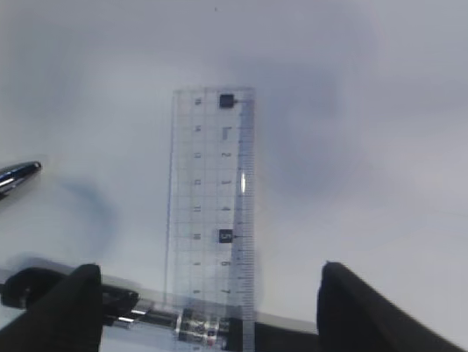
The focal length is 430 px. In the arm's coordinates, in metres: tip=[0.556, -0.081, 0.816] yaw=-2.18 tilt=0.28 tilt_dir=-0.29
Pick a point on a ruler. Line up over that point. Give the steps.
Ruler: at (209, 267)
Going straight down, the gripper lands at: (218, 253)
Offset right in the image ≈ -0.003 m
Offset up in the image ≈ -0.006 m
Image right, in the arm's axes = (cos(yaw), sin(yaw)) = (cos(-2.18), sin(-2.18)) = (-0.572, -0.820)
Image up, in the arm's axes = (-sin(yaw), cos(yaw)) = (0.820, -0.572)
Move = offset right × image right + offset up × image up = -0.003 × (-0.572, -0.820) + (-0.006) × (0.820, -0.572) = (-0.003, 0.006) m
Target = tip + move = (0.556, -0.081) + (-0.003, 0.006) = (0.553, -0.075) m
Distance to move = √((-0.003)² + 0.006²) = 0.007 m
Lined up before moving (within 0.02 m)? 0.007 < 0.02, so yes
